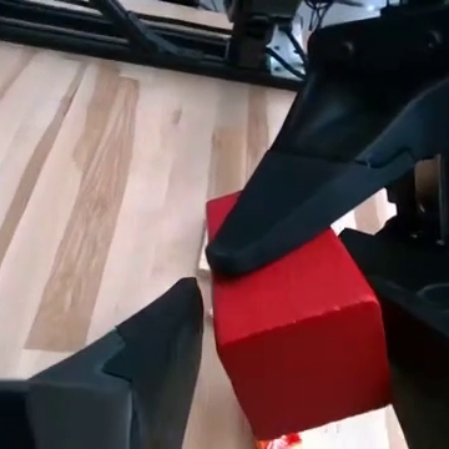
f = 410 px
To fit around the red block, the fingers should spread 3.1 cm.
